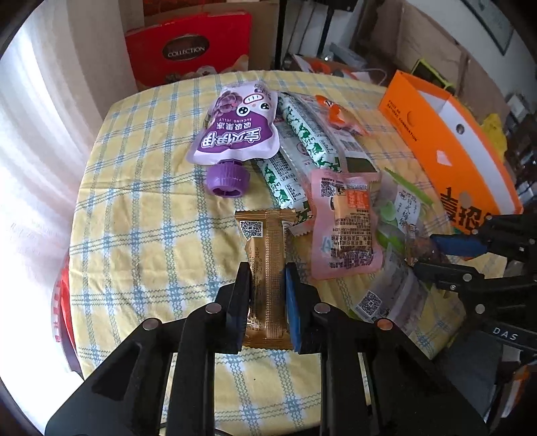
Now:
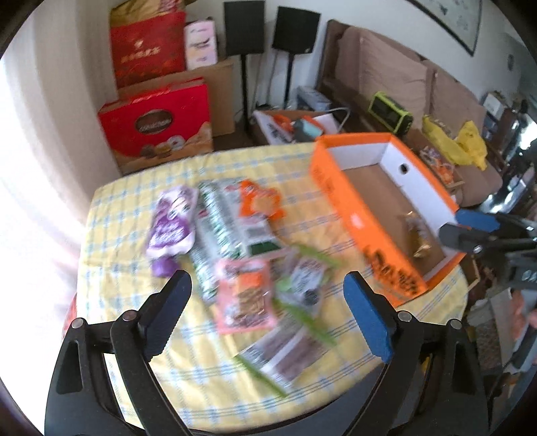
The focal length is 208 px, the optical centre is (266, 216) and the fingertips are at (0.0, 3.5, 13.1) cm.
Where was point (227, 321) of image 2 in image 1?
[324, 259]
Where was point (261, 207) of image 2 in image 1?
[350, 121]
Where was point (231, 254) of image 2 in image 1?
[329, 165]
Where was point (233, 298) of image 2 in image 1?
[336, 223]
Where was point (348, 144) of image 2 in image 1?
[418, 88]
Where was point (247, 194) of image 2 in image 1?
[330, 106]
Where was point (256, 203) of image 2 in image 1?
[342, 116]
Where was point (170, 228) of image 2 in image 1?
[239, 128]
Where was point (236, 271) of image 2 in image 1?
[339, 185]
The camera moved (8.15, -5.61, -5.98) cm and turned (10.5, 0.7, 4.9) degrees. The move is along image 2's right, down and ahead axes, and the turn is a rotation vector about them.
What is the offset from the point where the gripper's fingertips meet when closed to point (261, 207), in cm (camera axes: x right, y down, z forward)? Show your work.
In image 1: (350, 121)
Lens distortion: too large to triangulate
Depth by eye ≈ 25.6 cm
Right of the camera = (x − centre x) × depth ÷ focal length = (261 − 266) × 25.6 ÷ 208 = -0.6 cm
Down from the camera = (y − centre y) × depth ÷ focal length = (207 − 216) × 25.6 ÷ 208 = -1.1 cm
From the fingertips = (right, down, depth) − fingertips = (-0.6, -1.1, 25.6) − (0.0, 3.5, 13.1) = (-0.6, -4.6, 12.5) cm
Between the fingers? no
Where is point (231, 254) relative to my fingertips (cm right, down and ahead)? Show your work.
In image 1: (329, 165)
Lens distortion: small
With the camera's turn undone = (329, 165) rotated by (-10.5, -0.7, -4.9) degrees = (322, 199)
Shift in x = 322 − 231 = 91 px
Pixels from centre = 322 − 266 = 56 px
Depth = (focal length × move right − pixels from centre × move ahead) ÷ shift = (208 × 8.15 − 56 × (-5.98)) ÷ 91 = (1695.2 − (-334.88)) ÷ 91 = 2030.08 ÷ 91 = 22.3 cm
Right of the camera ≈ -3.9 cm
Down from the camera ≈ 4.3 cm
From the fingertips = (right, down, depth) − fingertips = (-3.9, 4.3, 22.3) − (0.0, 3.5, 13.1) = (-3.9, 0.8, 9.2) cm
Between the fingers? no
